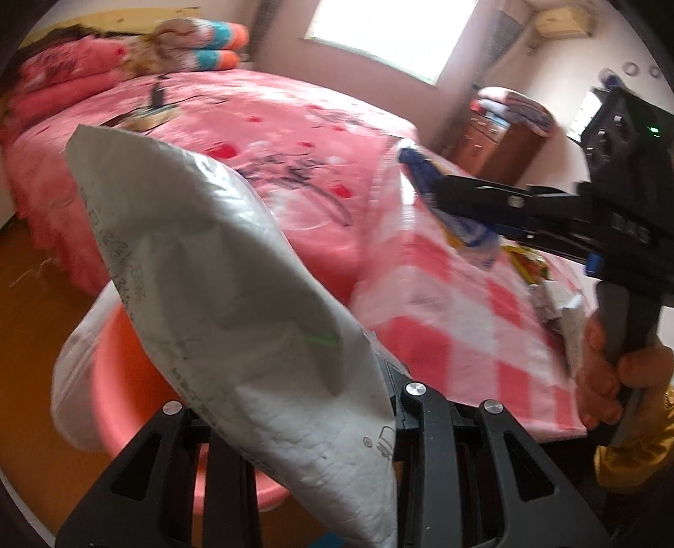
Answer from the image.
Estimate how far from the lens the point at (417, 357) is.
15.9 centimeters
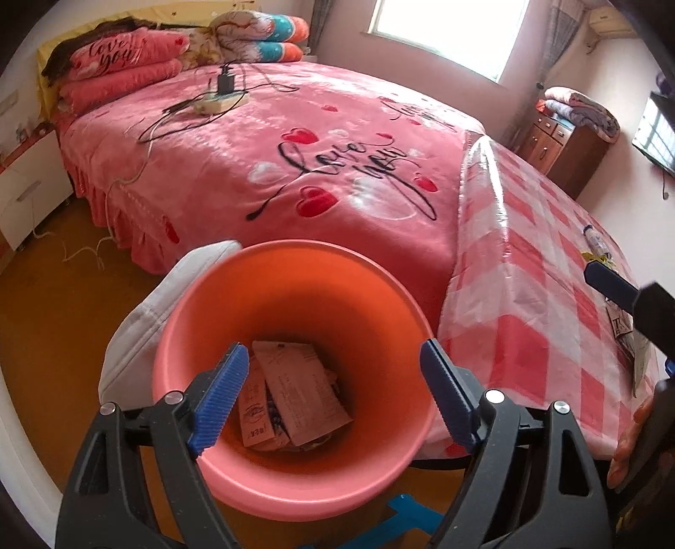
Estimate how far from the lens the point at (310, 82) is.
82.7 centimeters
